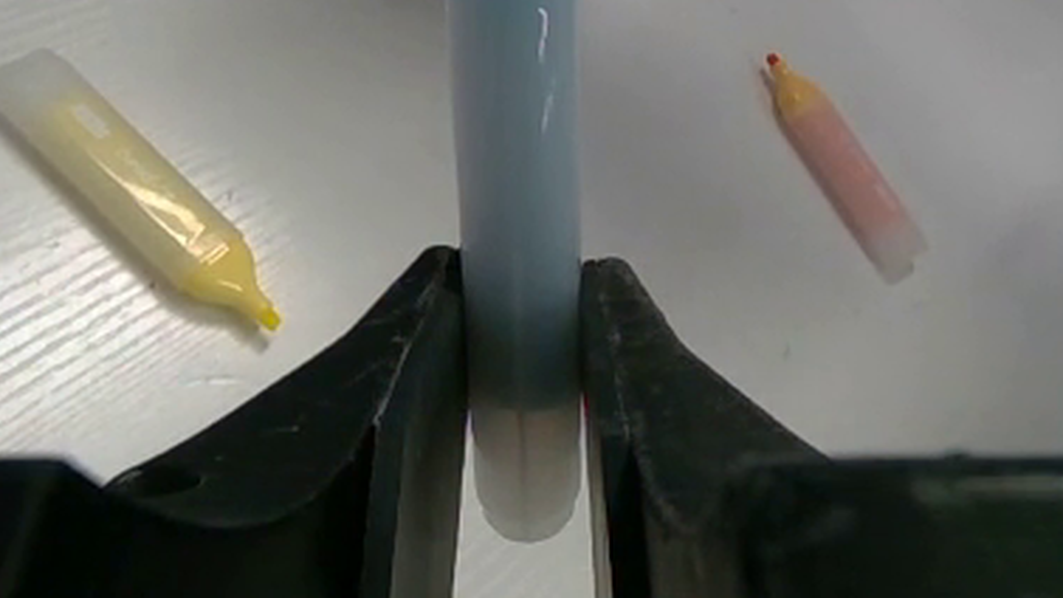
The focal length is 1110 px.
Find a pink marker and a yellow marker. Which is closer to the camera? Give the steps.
Pink marker: at (821, 136), depth ≈ 45.5 cm
Yellow marker: at (94, 150), depth ≈ 29.9 cm
Compare the depths: 29.9 < 45.5
Answer: yellow marker
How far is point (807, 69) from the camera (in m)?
0.49
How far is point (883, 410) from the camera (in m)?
0.41
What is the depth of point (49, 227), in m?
0.29
